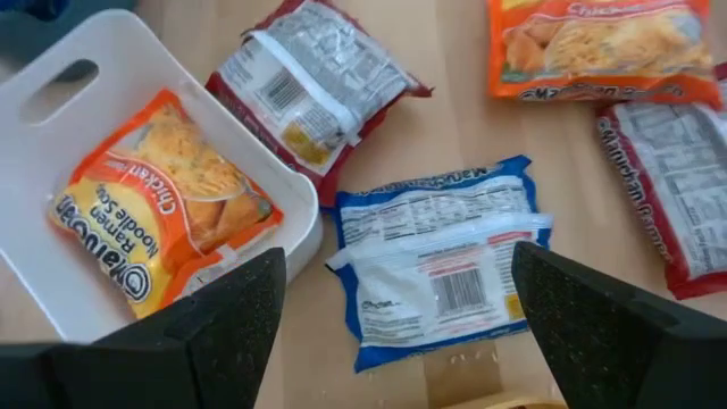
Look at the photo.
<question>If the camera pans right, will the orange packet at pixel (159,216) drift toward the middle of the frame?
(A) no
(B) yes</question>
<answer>(A)</answer>
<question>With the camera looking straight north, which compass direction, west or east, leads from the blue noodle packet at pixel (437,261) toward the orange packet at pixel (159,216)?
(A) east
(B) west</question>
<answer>(B)</answer>
